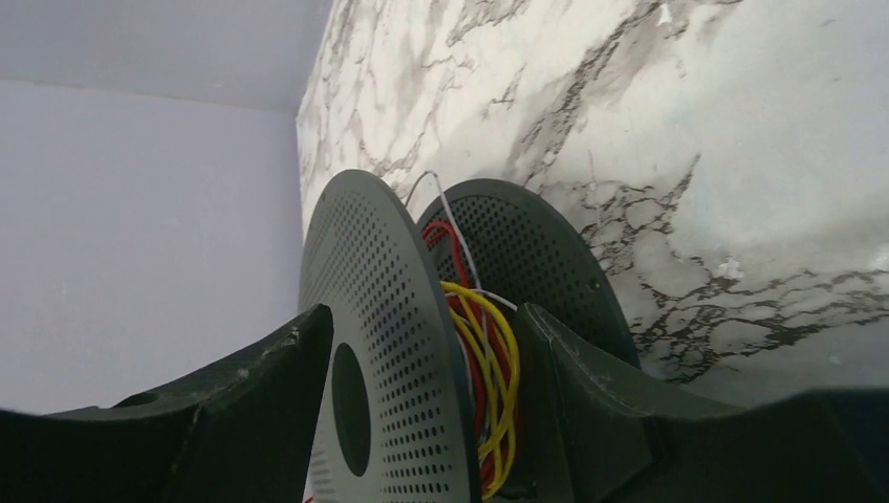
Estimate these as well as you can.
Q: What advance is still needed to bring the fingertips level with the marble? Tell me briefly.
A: The marble: 0.029m.
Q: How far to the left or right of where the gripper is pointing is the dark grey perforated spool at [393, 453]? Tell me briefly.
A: Around 0.011m to the left.
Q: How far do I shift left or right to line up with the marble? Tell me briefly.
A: Just about 0.073m to the right.
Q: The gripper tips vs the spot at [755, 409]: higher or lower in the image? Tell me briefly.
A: The gripper tips are higher in the image.
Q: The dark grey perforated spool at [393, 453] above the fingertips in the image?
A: No.
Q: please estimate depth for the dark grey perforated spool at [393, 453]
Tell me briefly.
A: About 0.150m from the camera.
